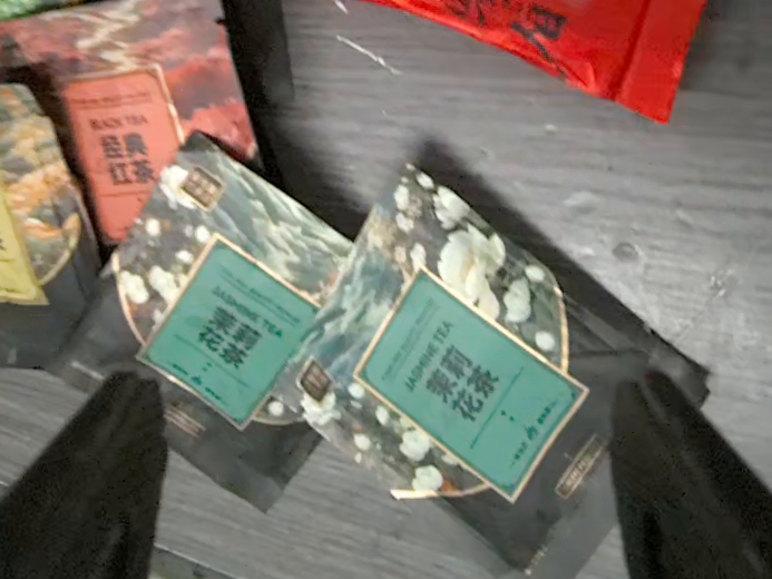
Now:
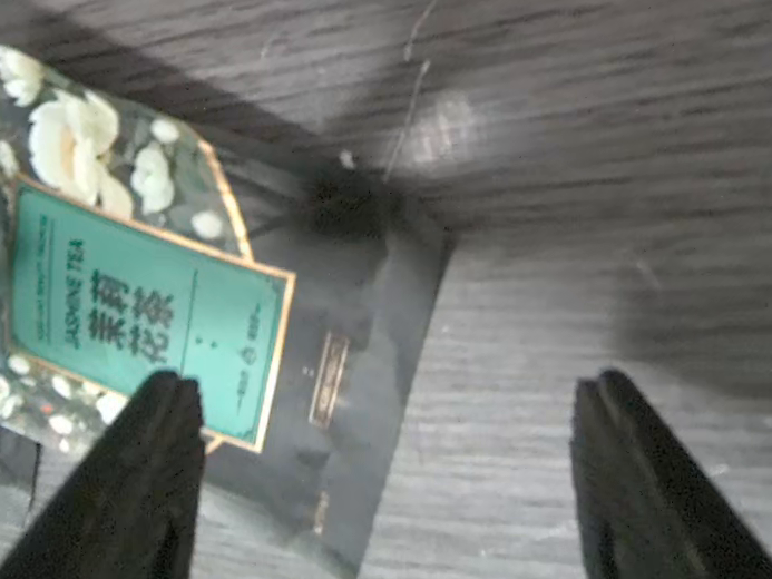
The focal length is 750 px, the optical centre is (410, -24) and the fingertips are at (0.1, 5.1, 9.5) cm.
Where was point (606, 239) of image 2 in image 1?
out of view
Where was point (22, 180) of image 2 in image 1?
[425, 273]
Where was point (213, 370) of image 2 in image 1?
[503, 435]
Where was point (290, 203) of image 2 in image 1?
[603, 344]
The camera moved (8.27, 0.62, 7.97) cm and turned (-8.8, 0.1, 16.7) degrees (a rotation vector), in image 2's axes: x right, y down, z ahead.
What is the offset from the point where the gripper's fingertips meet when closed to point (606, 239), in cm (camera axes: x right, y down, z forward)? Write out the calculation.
Same point in image 1: out of view, so can't triangulate
Estimated depth ≈ 10.0 cm
Right of the camera ≈ 2.6 cm
Down from the camera ≈ 3.3 cm
Offset = (right, down, depth) - fingertips = (2.6, 3.3, 10.0) - (0.1, 5.1, 9.5) = (2.5, -1.8, 0.5) cm
Would closing now pinch that exact spot? maybe
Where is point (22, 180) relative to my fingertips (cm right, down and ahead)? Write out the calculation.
Same point in image 1: (425, 273)
Lens distortion: small
Corrected for the turn = (425, 273) rotated by (8.8, -0.1, -16.7) degrees = (488, 132)
Parallax in x = 488 - 22 = 466 px
Pixels from centre = 488 - 410 = 78 px
Depth = (focal length * move right - pixels from centre * move ahead) / parallax = (750 * 8.27 - 78 * 7.97) / 466 = (6202.5 - 621.66) / 466 = 5580.84 / 466 = 12.0 cm
Right of the camera ≈ -6.2 cm
Down from the camera ≈ 3.1 cm
Offset = (right, down, depth) - fingertips = (-6.2, 3.1, 12.0) - (0.1, 5.1, 9.5) = (-6.3, -2.0, 2.5) cm
Would closing now pinch that exact spot? no
